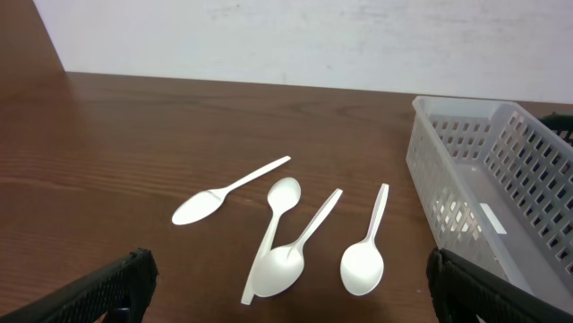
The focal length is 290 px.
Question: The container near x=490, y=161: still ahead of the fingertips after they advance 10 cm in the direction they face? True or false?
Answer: true

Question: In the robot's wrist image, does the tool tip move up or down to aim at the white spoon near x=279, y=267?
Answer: down

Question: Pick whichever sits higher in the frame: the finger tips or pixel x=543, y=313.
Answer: the finger tips

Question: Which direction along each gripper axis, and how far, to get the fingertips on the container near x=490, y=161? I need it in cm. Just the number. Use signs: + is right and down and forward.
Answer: 25.8, 9.0, 26.1

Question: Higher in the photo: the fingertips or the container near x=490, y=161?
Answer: the container near x=490, y=161

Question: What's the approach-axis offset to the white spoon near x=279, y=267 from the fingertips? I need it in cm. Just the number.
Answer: 12.1

